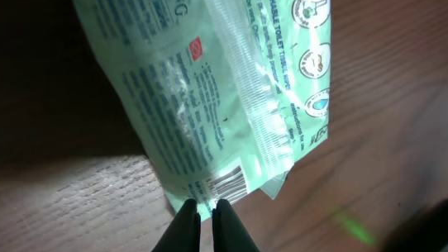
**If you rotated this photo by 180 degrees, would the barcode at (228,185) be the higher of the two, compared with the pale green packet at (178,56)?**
yes

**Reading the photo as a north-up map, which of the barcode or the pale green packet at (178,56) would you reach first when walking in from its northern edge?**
the pale green packet

